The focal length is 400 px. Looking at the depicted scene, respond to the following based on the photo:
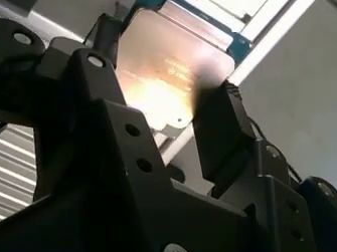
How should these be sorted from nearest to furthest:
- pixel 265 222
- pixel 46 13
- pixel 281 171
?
pixel 265 222 → pixel 281 171 → pixel 46 13

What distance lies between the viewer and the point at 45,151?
0.326 ft

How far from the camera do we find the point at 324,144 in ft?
5.258

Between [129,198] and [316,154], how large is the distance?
1674 millimetres

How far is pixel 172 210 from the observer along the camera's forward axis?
2.88 inches

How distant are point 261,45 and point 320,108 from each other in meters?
1.206

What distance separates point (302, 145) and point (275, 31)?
131.4 cm

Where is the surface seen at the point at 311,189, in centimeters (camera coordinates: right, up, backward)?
(4.0, -1.7, -11.5)

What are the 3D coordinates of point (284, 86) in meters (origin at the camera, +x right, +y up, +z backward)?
(0.411, 0.141, -1.424)

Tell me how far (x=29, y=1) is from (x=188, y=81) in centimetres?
22.9

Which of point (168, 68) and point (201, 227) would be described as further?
point (168, 68)

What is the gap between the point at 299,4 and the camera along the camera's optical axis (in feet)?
1.160

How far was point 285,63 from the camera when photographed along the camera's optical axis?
53.68 inches

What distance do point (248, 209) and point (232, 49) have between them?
2.41 inches

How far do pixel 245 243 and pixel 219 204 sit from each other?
0.010m

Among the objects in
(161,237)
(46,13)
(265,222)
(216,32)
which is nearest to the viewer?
(161,237)

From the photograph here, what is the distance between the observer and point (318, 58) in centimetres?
135.7

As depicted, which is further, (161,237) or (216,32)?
(216,32)

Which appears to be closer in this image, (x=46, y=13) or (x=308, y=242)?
(x=308, y=242)

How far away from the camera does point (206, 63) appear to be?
0.462ft

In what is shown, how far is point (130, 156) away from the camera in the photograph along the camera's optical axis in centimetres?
7.9

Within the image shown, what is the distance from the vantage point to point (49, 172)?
0.094 metres

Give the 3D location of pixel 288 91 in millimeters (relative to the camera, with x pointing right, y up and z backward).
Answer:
(431, 128, -1434)
